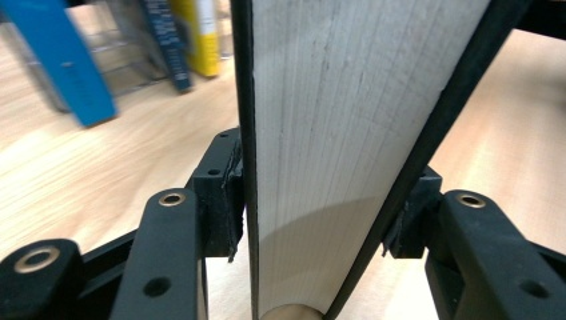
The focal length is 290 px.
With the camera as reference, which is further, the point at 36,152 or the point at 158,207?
the point at 36,152

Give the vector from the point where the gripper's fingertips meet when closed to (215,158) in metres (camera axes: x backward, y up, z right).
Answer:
(0.019, -0.004, -0.025)

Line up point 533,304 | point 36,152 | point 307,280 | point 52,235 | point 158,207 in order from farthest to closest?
1. point 36,152
2. point 52,235
3. point 307,280
4. point 158,207
5. point 533,304

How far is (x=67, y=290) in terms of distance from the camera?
0.182ft

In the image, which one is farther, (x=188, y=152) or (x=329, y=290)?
(x=188, y=152)

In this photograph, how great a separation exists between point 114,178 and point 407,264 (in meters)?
0.187

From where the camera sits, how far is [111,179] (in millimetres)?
188

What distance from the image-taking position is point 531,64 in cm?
33.3

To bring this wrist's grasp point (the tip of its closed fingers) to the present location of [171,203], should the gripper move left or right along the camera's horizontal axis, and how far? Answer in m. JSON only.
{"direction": "left", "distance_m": 0.033}

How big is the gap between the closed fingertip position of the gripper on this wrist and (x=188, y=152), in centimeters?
12.4

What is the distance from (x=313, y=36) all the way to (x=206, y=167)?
5.1cm

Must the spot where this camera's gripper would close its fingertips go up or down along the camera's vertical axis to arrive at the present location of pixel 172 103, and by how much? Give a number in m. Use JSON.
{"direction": "up", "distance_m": 0.045}

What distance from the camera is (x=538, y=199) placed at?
0.626 feet

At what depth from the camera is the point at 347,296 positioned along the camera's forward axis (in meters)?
0.101

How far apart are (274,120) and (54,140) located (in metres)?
0.227

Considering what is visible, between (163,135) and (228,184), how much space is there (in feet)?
0.529

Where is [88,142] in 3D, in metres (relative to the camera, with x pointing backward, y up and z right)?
(-0.212, 0.014, -0.143)

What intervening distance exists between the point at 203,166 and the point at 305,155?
0.116 ft

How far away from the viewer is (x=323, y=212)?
7.5 cm

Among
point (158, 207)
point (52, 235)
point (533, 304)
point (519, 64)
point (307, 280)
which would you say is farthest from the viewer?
point (519, 64)

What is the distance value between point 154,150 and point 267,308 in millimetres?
144

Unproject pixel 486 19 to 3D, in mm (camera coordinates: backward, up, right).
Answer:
(-43, 21, 30)

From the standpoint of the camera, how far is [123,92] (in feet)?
0.839

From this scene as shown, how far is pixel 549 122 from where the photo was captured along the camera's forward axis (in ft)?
0.834

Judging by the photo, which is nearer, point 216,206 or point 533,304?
point 533,304

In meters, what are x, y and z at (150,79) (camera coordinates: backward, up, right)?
(-0.271, 0.076, -0.125)

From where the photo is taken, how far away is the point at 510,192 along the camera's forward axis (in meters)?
0.194
